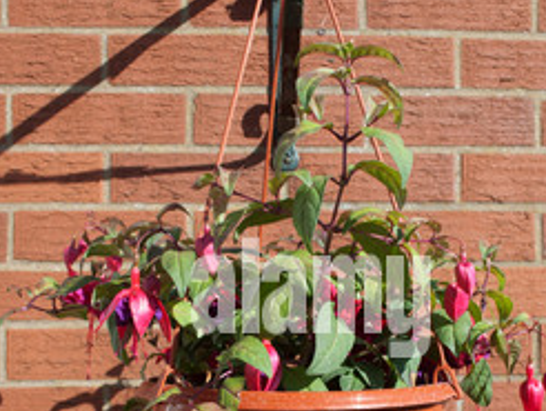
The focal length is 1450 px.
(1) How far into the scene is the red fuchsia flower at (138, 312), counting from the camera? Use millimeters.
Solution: About 1427 millimeters.
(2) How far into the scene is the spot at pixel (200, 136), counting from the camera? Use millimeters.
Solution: About 2015 millimeters.
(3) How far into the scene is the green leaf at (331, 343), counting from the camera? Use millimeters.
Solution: About 1441 millimeters.
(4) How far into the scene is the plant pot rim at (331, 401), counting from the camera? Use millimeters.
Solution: About 1457 millimeters.
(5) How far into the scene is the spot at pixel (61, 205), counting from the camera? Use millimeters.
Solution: About 2003 millimeters.
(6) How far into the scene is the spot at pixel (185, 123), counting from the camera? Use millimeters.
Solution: About 2012 millimeters.
